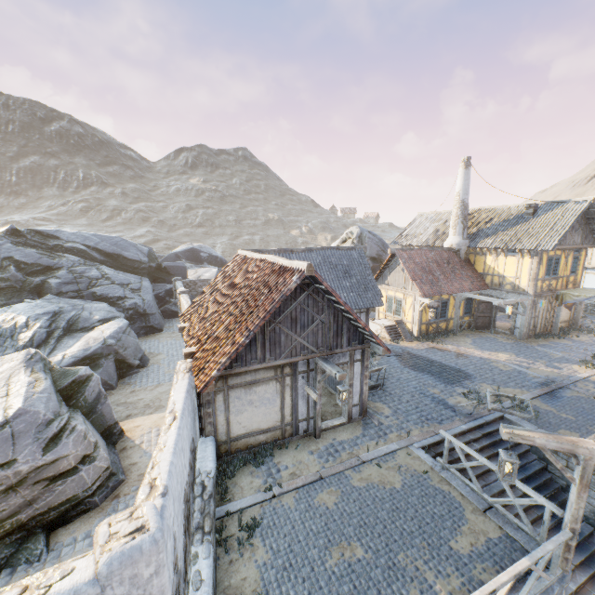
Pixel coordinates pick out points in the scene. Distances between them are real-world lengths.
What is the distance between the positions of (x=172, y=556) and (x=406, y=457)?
7.24m

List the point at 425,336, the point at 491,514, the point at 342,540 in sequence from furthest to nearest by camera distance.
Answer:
the point at 425,336 > the point at 491,514 > the point at 342,540

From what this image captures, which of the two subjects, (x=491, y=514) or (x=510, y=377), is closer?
(x=491, y=514)

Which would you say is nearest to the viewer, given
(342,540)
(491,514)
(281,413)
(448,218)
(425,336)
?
(342,540)

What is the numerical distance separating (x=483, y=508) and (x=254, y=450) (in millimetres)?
6432

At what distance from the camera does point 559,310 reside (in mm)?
20000

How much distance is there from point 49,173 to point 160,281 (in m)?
73.6

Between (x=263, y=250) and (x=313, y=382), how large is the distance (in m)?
7.96

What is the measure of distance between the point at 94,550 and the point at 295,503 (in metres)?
5.33

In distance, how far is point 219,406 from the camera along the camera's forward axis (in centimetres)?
877

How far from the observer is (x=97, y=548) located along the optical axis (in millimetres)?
3531

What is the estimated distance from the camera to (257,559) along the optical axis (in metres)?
6.41

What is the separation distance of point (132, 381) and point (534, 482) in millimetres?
16424

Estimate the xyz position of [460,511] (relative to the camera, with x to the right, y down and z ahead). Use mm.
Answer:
(4109, 5397, 7492)

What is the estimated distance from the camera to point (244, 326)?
325 inches

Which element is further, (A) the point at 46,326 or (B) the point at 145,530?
(A) the point at 46,326

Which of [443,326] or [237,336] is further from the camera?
[443,326]

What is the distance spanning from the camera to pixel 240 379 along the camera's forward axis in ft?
29.1

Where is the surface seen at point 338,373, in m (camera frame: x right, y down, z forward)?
(1.17, 2.14, 8.40)

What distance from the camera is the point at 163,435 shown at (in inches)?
233

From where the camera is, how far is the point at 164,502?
436 cm

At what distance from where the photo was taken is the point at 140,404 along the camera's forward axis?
40.1ft

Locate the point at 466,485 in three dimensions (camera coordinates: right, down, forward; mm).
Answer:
(4675, 5216, 8242)
